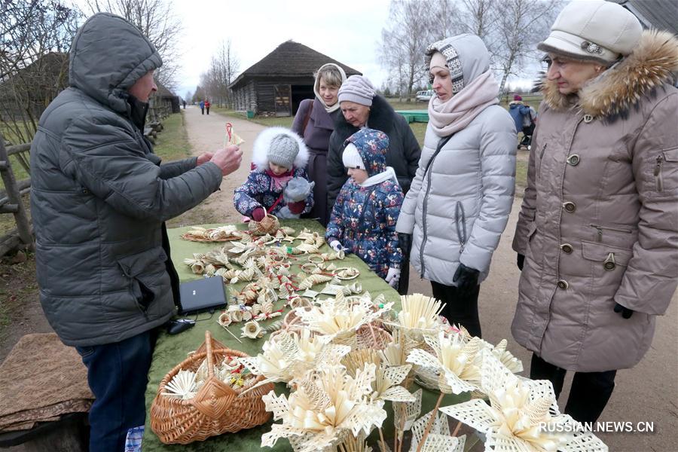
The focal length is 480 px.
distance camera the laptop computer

2.20 m

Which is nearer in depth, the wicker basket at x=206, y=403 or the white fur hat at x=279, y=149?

the wicker basket

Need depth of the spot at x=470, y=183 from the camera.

2.13 m

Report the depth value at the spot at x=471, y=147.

2.08 m

